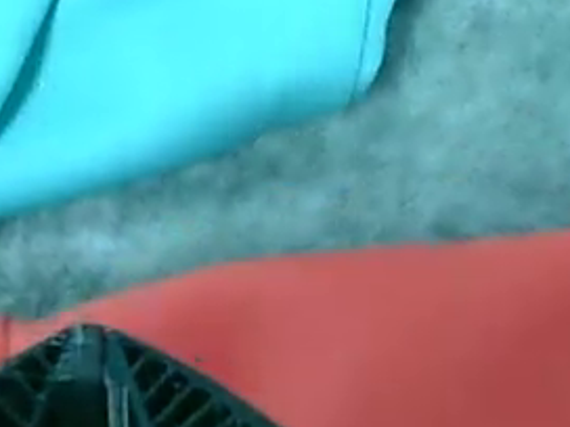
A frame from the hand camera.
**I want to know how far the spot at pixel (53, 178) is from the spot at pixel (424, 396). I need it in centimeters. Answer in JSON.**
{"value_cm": 6.4}

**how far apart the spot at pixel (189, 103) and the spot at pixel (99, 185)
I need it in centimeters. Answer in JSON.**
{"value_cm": 2.0}

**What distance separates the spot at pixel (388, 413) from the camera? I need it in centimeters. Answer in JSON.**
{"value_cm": 14.6}

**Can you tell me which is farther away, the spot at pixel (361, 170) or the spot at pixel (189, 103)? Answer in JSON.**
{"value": "spot at pixel (361, 170)"}

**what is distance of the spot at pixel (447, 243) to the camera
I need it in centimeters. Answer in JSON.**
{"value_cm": 15.4}

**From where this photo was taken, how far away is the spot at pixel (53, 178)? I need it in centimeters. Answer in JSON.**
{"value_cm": 14.2}

